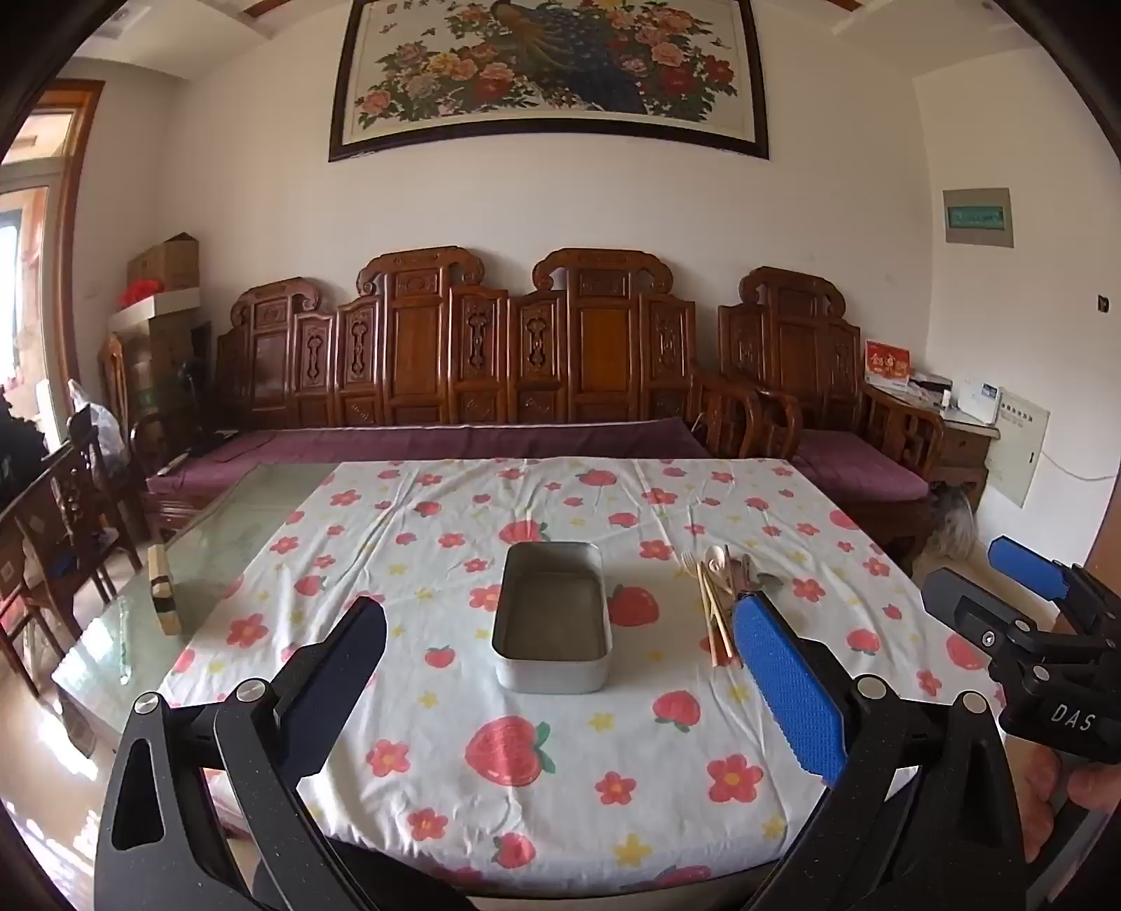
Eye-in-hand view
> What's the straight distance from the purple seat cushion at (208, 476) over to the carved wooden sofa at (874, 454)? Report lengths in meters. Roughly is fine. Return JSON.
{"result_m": 2.35}
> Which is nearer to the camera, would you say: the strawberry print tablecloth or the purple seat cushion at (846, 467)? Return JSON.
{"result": "strawberry print tablecloth"}
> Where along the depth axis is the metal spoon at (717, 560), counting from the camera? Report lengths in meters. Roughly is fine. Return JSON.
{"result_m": 0.59}
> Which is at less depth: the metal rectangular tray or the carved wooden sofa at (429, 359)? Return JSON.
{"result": "metal rectangular tray"}
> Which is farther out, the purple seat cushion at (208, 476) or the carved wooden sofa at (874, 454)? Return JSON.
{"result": "carved wooden sofa"}
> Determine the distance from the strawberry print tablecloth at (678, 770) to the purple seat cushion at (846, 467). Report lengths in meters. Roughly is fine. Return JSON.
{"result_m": 1.17}
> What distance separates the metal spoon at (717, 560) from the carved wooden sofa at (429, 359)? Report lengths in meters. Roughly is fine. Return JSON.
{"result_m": 1.31}
